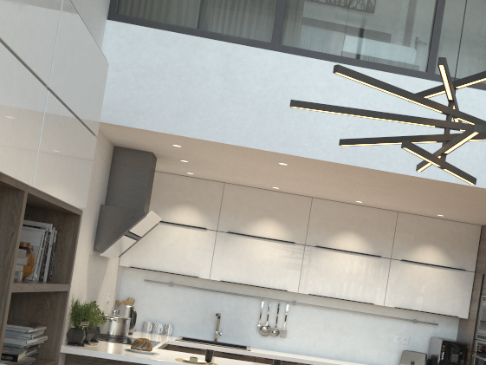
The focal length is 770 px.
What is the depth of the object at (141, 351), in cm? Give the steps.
Edges: (124, 349), (159, 354)
Real span ≈ 25.5 cm
Apparent span = sqrt((159 - 124)^2 + (354 - 349)^2) = 35 px
Depth = focal length * real span / apparent span = 770 * 25.5 / 35 = 561.0 cm
